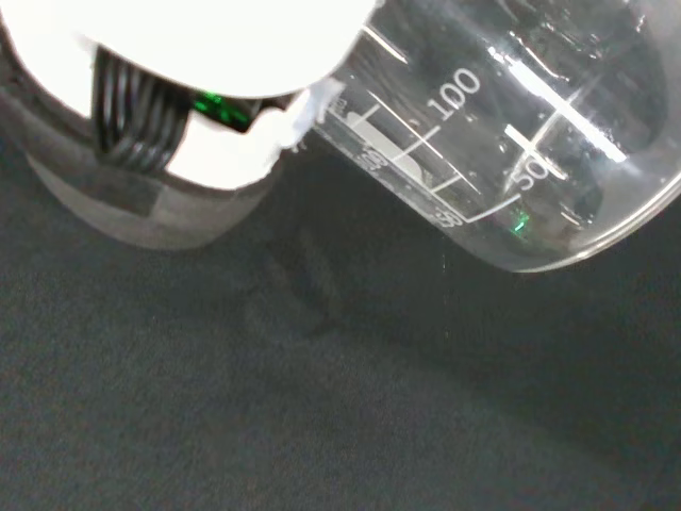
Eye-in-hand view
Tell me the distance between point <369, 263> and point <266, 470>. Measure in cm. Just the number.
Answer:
9.8
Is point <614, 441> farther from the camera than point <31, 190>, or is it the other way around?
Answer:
point <614, 441>
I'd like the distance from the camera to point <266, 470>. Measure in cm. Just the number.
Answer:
27.6
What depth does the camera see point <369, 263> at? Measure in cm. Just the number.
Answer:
28.0
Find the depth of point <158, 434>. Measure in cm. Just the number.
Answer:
26.4
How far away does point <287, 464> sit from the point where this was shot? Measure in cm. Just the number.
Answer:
27.9
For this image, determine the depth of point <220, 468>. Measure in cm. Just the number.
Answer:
27.1
